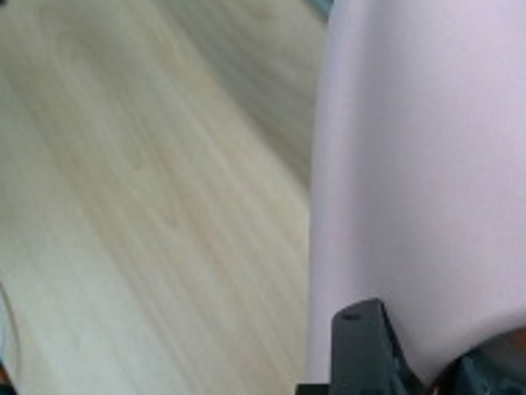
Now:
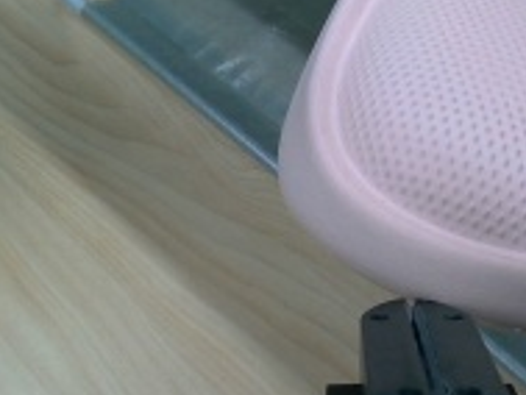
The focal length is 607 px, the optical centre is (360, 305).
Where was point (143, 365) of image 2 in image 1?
[304, 330]
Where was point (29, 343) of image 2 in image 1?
[201, 288]
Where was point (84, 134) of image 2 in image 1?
[273, 93]
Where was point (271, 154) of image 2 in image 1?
hidden
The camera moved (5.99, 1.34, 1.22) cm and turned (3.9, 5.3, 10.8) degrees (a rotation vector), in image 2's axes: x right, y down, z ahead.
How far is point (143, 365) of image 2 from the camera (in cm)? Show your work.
Match in image 1: (304, 330)
Lens distortion: small
Without the rotation = (304, 330) rotated by (-3.9, -5.3, -10.8) degrees = (256, 388)
Disparity in x = 256 - 143 = 113 px
Pixels from centre = 256 - 360 = -104 px
Depth = (focal length * move right - pixels from centre * move ahead) / disparity = (607 * 5.99 - (-104) * 1.22) / 113 = (3635.93 - (-126.88)) / 113 = 3762.81 / 113 = 33.3 cm
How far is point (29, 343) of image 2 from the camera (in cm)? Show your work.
Match in image 1: (201, 288)
Lens distortion: small
Without the rotation = (201, 288) rotated by (-3.9, -5.3, -10.8) degrees = (143, 366)
Disparity in x = 143 - 29 = 114 px
Pixels from centre = 143 - 360 = -217 px
Depth = (focal length * move right - pixels from centre * move ahead) / disparity = (607 * 5.99 - (-217) * 1.22) / 114 = (3635.93 - (-264.74)) / 114 = 3900.67 / 114 = 34.2 cm
